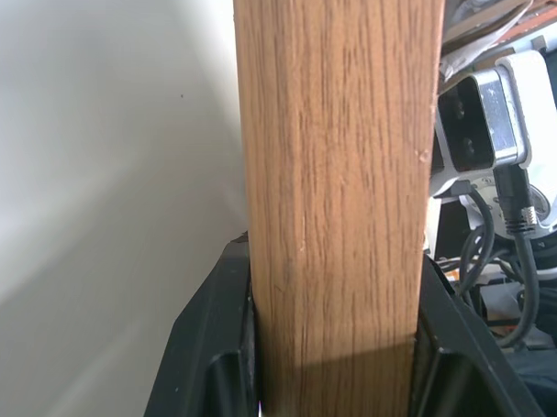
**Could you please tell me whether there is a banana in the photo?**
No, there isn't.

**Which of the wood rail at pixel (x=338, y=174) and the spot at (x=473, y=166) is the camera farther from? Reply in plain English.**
The farther one is the spot at (x=473, y=166).

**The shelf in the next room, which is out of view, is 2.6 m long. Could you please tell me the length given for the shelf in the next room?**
2.6 m

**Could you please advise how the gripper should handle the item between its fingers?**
Keep a firm, even grip on its sides and move it slowly so it doesn't slip or knock into anything nearby.

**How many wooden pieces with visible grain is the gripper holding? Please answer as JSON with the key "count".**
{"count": 1}

